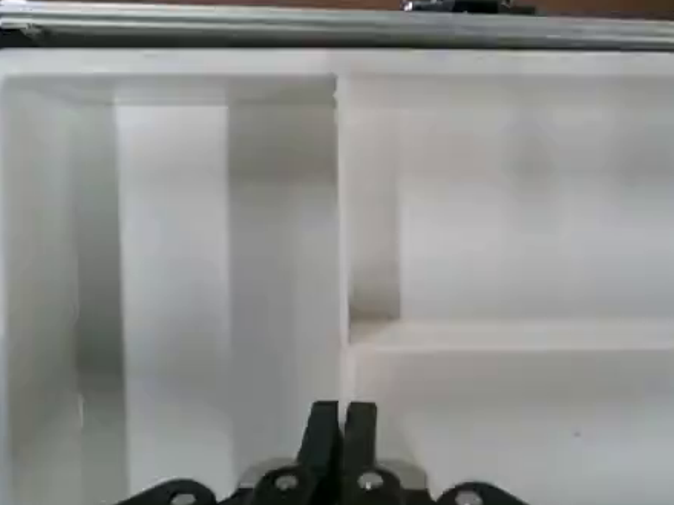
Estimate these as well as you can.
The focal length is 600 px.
1. Give the range difference of point (279,358) relative to point (618,42).
A) 7.3 centimetres
B) 11.5 centimetres
C) 4.7 centimetres
C) 4.7 centimetres
2. Give the range difference of point (114,219) relative to point (52,71).
A) 0.8 centimetres
B) 0.4 centimetres
C) 1.5 centimetres
D) 3.0 centimetres
D) 3.0 centimetres
3. Give the range difference of point (486,380) relative to point (313,95).
A) 2.4 centimetres
B) 3.8 centimetres
A) 2.4 centimetres
